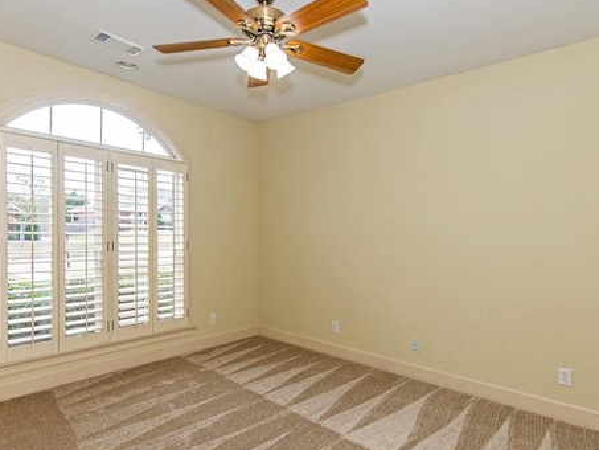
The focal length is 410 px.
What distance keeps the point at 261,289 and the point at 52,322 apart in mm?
2364

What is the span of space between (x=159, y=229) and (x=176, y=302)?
0.79 metres

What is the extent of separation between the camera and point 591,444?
8.43ft

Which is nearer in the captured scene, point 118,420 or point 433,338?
point 118,420

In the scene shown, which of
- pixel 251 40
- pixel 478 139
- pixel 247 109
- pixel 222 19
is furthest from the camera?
pixel 247 109

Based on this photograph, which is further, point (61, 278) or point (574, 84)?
point (61, 278)

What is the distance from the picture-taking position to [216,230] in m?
4.73

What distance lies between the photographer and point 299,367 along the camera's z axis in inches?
158

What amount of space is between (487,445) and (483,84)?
2.70 metres

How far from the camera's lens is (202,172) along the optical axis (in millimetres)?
4588

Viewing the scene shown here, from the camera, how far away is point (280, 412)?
3045 millimetres

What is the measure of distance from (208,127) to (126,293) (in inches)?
78.4

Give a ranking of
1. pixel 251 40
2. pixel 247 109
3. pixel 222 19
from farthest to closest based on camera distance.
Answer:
pixel 247 109 → pixel 222 19 → pixel 251 40

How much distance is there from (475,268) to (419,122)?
140 centimetres

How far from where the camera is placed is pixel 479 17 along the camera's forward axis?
8.48 feet

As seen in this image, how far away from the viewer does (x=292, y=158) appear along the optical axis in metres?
4.83

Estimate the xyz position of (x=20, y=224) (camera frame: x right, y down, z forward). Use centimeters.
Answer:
(-217, -1, 323)

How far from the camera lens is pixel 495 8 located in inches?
97.4

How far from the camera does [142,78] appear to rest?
3.79 metres

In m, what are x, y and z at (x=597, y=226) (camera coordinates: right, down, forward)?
(2.08, 0.01, 2.77)

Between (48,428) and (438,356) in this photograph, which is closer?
(48,428)

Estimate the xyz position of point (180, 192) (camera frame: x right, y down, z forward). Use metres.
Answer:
(-1.26, -0.35, 4.36)

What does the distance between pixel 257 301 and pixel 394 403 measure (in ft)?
7.92
